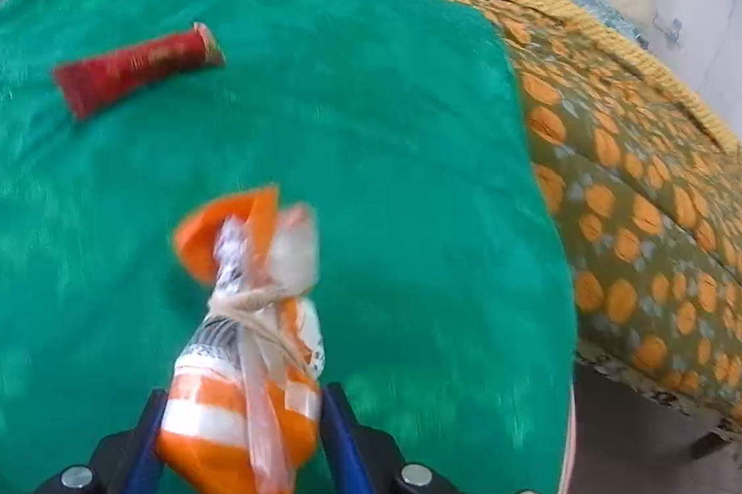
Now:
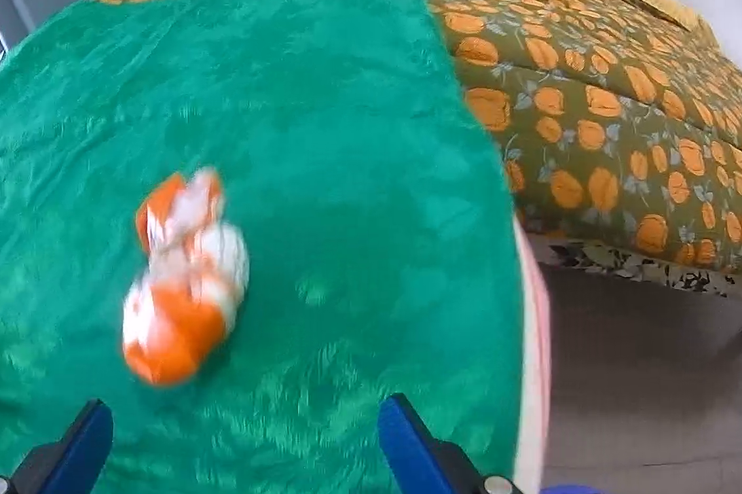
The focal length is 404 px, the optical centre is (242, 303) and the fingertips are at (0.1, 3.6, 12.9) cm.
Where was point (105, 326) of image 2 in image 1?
[97, 374]
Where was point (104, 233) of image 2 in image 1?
[107, 236]
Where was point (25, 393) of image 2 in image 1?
out of view
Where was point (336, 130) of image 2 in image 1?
[405, 180]
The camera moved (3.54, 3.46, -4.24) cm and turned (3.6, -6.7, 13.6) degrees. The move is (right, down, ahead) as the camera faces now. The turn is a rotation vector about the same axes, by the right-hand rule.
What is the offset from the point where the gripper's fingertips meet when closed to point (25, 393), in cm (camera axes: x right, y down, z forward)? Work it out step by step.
In image 1: out of view, so can't triangulate
Depth ≈ 16.8 cm
Right of the camera ≈ -10.3 cm
Down from the camera ≈ 4.2 cm
Offset = (right, down, depth) - fingertips = (-10.3, 4.2, 16.8) - (0.1, 3.6, 12.9) = (-10.4, 0.6, 3.9) cm
Between the fingers? no
